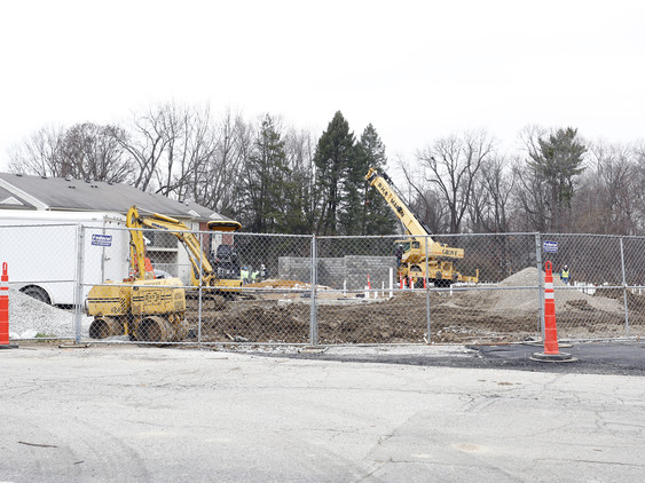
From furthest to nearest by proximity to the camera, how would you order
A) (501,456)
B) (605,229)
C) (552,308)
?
(605,229), (552,308), (501,456)

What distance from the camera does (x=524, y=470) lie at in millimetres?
4320

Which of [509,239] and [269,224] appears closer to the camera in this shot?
[509,239]

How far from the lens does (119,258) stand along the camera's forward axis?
61.8ft

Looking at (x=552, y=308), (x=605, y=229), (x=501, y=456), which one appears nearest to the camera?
(x=501, y=456)

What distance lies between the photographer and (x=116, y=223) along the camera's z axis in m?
19.8

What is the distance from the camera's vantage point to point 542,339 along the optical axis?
11.8 m

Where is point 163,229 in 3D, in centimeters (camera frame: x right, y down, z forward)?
(-356, -27, 1434)

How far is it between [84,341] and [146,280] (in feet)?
5.22

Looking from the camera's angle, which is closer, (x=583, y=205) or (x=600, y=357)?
(x=600, y=357)

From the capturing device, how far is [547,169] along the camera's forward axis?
206ft

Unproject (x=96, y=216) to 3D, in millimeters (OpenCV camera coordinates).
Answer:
(-6621, -723, 18807)

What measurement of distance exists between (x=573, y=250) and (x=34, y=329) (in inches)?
905

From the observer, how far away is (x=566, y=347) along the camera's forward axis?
11.4 metres

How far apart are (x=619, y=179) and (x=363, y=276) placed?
37555 millimetres

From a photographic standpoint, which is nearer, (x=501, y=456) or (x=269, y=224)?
(x=501, y=456)

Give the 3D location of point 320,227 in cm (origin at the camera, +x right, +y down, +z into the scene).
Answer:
(-22, -136, 6078)

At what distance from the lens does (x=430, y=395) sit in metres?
7.00

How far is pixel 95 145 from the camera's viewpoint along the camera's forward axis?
62139mm

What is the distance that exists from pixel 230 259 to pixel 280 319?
823cm

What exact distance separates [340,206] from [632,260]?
33784mm

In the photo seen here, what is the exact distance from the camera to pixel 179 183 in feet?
194

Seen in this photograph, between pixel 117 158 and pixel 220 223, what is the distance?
50613 mm
